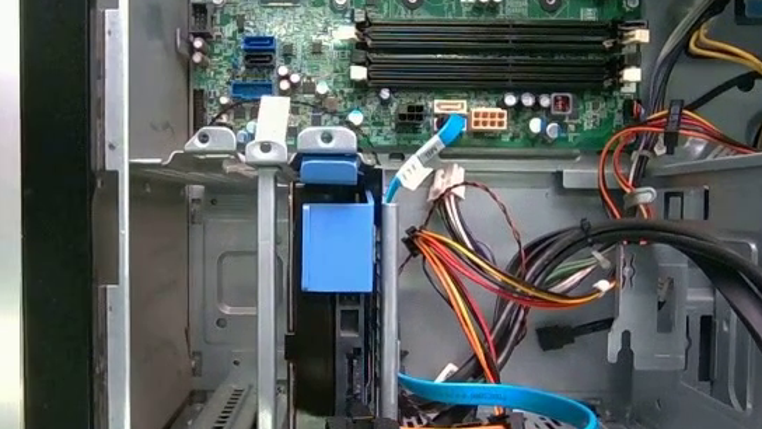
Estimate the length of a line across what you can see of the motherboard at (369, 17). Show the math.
True size ≈ 24.0 cm
Opposite edges: (191, 17), (639, 17)
Apparent size = 639 - 191 = 448 px
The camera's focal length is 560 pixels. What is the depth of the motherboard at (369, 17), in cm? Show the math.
Distance = focal length × true size / apparent size = 560 × 24.0 / 448 = 30.0 cm
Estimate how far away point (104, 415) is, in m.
0.156
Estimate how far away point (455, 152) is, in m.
0.309
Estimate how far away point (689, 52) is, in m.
0.276
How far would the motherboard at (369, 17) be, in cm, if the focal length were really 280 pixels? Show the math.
Distance = focal length × true size / apparent size = 280 × 24.0 / 448 = 15.0 cm
